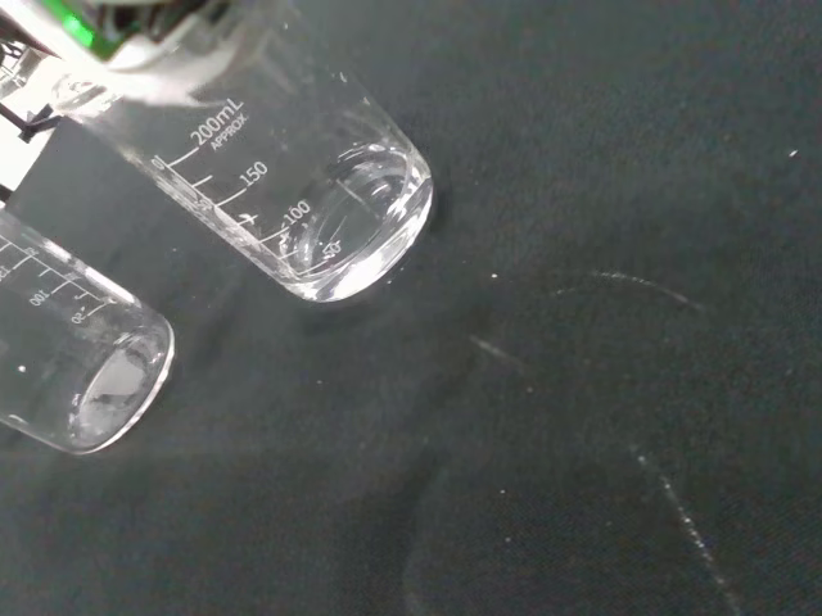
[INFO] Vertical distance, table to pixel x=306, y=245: 25 millimeters
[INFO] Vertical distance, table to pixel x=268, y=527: 0 millimeters
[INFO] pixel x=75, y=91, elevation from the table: 97 millimeters
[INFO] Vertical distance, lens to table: 139 millimeters
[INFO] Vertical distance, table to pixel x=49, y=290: 51 millimeters
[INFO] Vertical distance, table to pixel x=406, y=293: 0 millimeters
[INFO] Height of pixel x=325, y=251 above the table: 19 millimeters
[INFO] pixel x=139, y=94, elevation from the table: 88 millimeters
